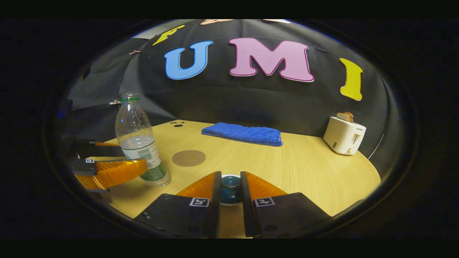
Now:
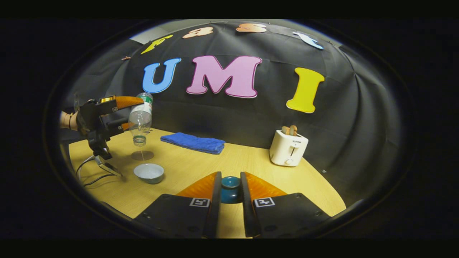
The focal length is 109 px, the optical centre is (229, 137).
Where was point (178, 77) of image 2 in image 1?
[214, 59]
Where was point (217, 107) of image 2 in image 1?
[271, 92]
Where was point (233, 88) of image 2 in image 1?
[288, 70]
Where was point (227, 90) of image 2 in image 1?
[282, 72]
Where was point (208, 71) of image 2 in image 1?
[253, 52]
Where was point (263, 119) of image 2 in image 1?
[316, 106]
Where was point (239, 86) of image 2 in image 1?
[294, 69]
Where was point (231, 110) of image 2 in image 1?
[286, 96]
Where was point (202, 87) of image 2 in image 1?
[250, 68]
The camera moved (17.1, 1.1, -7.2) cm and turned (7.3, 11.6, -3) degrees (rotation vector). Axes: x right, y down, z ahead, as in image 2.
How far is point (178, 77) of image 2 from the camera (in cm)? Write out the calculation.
Same point in image 1: (214, 59)
Lens distortion: too large to triangulate
Depth by eye ≈ 48.3 cm
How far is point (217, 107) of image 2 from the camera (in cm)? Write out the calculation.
Same point in image 1: (271, 92)
Lens distortion: too large to triangulate
Depth by eye ≈ 54.9 cm
